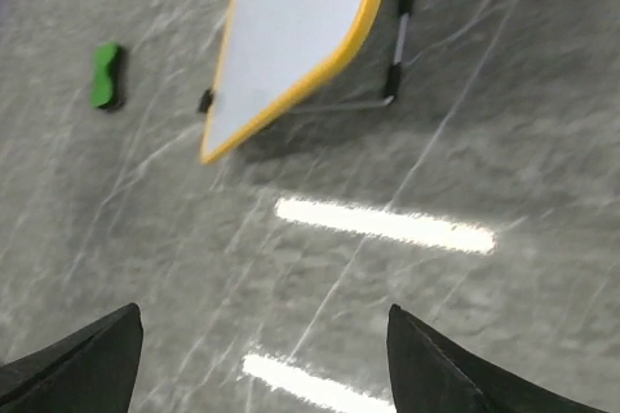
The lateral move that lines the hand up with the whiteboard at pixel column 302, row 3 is 1.5 centimeters to the right.
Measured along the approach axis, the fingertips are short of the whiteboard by 18.3 centimeters.
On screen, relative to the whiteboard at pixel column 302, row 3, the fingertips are lower.
